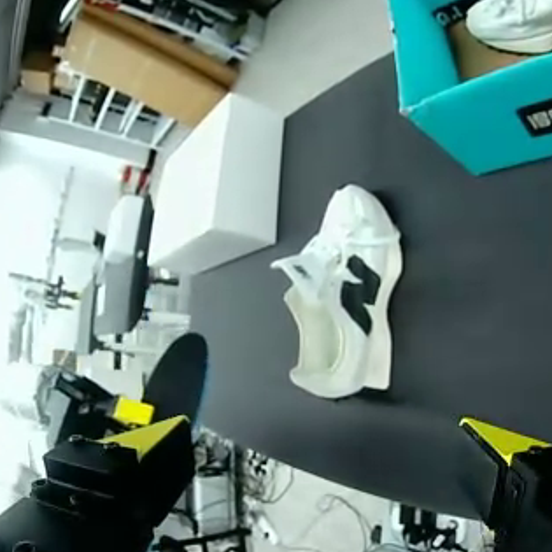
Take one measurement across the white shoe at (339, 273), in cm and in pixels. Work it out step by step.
Actual size: about 25.8 cm
Edges: (328, 205), (358, 390)
Size in pixels = sqrt((358 - 328)^2 + (390 - 205)^2) = 187 px
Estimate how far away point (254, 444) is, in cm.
67.4
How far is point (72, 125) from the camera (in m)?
3.787
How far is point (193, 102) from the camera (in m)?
3.179
